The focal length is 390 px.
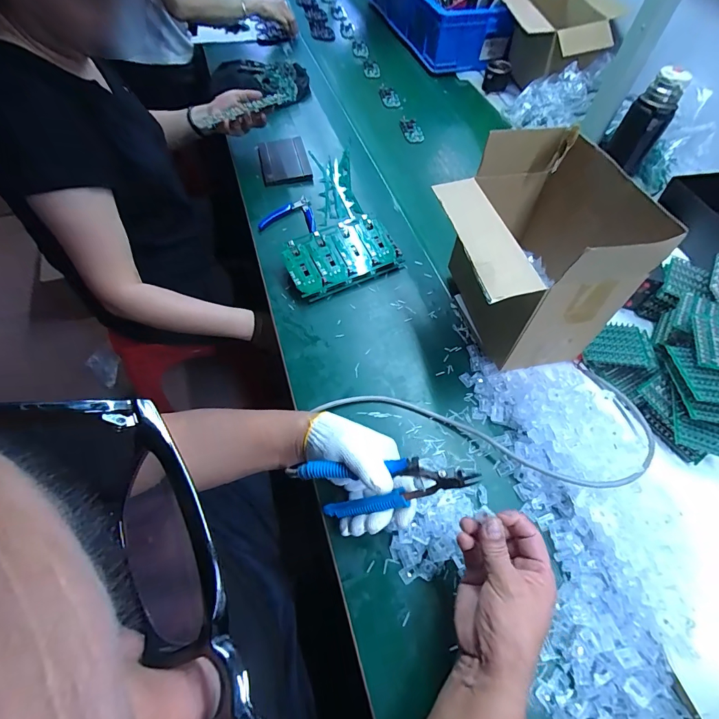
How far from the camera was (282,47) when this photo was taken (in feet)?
3.631

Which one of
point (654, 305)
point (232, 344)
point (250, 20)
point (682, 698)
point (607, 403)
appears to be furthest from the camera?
point (250, 20)

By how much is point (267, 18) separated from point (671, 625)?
1.462 meters

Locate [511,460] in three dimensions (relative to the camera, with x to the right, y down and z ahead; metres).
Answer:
(0.197, 0.130, 0.503)

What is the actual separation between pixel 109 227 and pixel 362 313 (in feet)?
1.288

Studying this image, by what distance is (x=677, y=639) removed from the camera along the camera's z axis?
39.4 cm

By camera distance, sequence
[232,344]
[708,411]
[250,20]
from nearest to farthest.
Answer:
1. [708,411]
2. [232,344]
3. [250,20]

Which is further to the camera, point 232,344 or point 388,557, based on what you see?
point 232,344

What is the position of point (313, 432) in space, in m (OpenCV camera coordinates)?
(-0.053, 0.084, 0.444)

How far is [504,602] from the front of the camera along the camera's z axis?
334mm

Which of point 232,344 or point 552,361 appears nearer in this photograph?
point 552,361

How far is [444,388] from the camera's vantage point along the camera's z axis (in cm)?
56.6

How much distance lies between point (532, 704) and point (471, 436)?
27.7 centimetres

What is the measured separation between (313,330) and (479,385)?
262 millimetres

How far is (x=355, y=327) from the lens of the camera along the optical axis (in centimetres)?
61.9

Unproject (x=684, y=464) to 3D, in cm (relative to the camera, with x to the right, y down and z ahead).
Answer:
(42.0, 13.6, 50.4)

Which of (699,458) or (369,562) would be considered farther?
(699,458)

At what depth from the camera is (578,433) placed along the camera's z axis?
0.482 m

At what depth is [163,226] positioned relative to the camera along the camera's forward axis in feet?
2.331

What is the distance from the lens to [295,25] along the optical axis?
3.677 ft

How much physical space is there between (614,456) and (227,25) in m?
1.281

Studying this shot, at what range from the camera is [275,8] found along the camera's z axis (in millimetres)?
1008

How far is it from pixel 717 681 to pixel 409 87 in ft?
4.072
